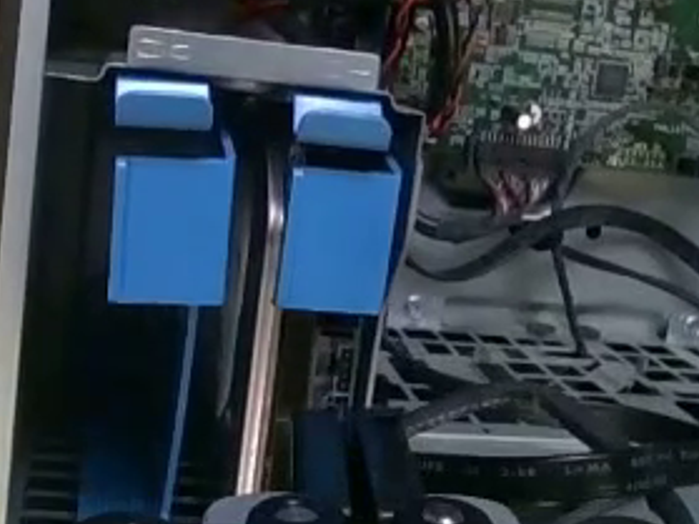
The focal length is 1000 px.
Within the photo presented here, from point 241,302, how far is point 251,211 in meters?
0.018

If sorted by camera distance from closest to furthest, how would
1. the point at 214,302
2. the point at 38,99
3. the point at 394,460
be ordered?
the point at 394,460, the point at 38,99, the point at 214,302

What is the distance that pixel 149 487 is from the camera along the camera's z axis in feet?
0.782

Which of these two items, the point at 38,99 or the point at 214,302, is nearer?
the point at 38,99

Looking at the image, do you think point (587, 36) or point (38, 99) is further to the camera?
point (587, 36)

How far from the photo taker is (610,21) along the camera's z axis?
32.4 cm

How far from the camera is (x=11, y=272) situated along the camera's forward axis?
15.3 centimetres

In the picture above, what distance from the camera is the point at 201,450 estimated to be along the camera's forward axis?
0.721 ft

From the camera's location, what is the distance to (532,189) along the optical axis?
1.075 ft

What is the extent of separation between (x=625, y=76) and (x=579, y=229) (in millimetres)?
56

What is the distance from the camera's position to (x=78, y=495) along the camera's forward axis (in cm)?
24.0

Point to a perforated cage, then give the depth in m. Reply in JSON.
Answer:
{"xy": [645, 362], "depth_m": 0.336}

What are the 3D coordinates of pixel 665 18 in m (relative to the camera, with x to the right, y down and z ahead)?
(0.104, -0.080, 0.329)

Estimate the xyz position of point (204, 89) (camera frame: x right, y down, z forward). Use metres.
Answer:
(-0.025, -0.029, 0.165)

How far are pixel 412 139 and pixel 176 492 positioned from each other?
0.100 meters

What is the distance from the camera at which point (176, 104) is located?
0.161m

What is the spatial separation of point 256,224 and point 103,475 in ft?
0.296

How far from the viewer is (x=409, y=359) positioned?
308 millimetres
